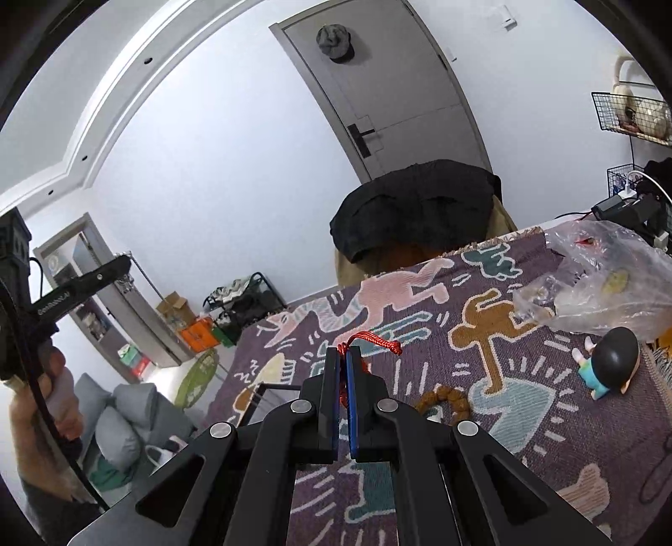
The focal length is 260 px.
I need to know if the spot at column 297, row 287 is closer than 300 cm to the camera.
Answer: yes
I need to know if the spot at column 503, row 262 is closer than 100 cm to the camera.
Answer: yes
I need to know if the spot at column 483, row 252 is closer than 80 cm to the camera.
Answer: yes
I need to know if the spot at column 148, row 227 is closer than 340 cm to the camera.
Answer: yes
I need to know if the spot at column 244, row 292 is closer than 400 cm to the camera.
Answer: yes
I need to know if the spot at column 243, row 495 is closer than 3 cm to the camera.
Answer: no
